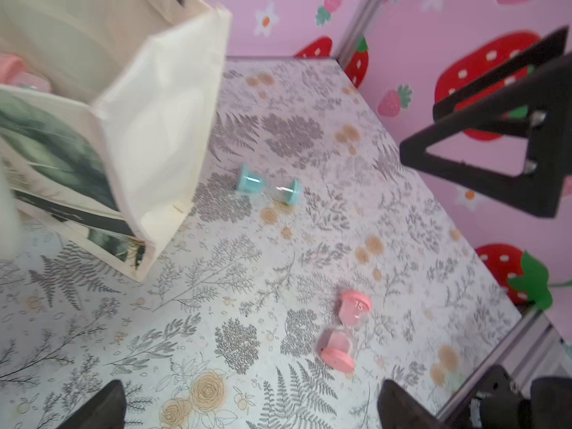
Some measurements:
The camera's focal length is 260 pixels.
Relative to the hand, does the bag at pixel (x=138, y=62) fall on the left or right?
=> Left.
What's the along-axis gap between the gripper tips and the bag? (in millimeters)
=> 90 mm.
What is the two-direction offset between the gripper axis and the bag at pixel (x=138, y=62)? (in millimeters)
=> 58 mm to the left, 104 mm up.
